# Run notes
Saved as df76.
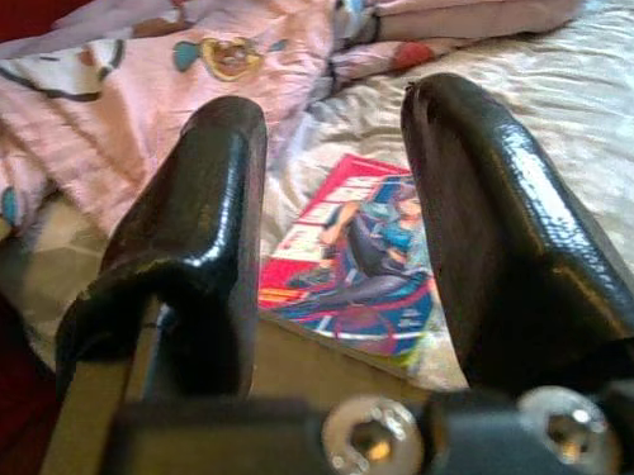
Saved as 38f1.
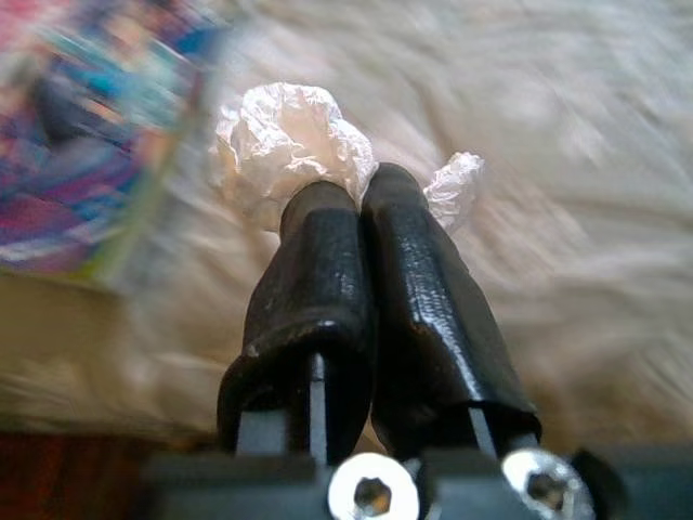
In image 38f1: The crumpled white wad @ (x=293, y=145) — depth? 3.9 in
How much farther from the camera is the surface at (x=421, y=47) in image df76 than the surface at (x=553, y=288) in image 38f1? 17.6 in
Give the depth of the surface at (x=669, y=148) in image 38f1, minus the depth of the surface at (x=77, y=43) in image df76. -13.6 in
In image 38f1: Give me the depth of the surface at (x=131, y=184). 8.3 in
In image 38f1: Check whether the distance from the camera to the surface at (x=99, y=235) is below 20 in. yes
